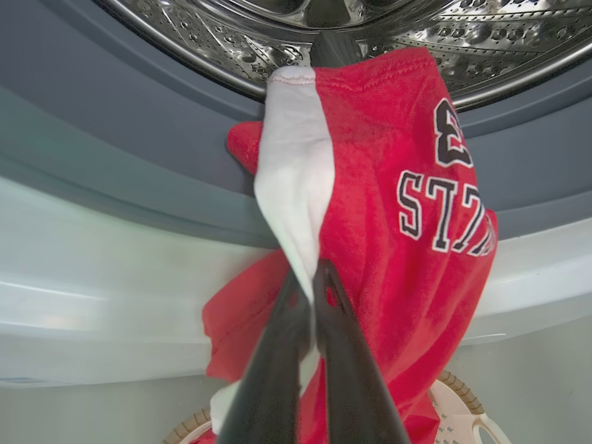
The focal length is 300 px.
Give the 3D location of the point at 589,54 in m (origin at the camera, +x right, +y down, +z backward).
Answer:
(0.142, -0.082, -0.127)

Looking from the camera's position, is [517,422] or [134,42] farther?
[517,422]

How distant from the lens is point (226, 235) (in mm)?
104

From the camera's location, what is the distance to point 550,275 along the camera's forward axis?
167 mm

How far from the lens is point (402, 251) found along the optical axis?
4.05 inches

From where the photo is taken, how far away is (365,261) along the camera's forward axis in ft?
0.32

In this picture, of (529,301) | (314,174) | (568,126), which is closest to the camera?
(314,174)

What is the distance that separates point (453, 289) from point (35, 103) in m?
0.13

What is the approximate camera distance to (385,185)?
0.10 metres

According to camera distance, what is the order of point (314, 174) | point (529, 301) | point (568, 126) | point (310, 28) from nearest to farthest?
point (314, 174) < point (568, 126) < point (529, 301) < point (310, 28)

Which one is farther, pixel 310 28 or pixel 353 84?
pixel 310 28

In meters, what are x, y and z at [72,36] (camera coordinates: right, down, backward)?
(-0.060, -0.050, -0.081)

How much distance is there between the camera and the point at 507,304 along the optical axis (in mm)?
174

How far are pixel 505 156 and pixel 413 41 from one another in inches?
10.27

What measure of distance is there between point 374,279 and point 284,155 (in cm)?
5.0

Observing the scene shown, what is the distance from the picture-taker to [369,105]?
11.3cm

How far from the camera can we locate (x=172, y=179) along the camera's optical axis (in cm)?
8.5

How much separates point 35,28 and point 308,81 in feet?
0.28

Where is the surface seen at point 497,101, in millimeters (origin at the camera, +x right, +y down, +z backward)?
(106, -64, -147)

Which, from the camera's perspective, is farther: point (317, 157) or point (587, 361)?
point (587, 361)

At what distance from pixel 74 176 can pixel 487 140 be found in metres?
0.15

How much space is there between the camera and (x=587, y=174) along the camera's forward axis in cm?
10.7

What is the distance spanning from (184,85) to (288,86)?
0.04 metres
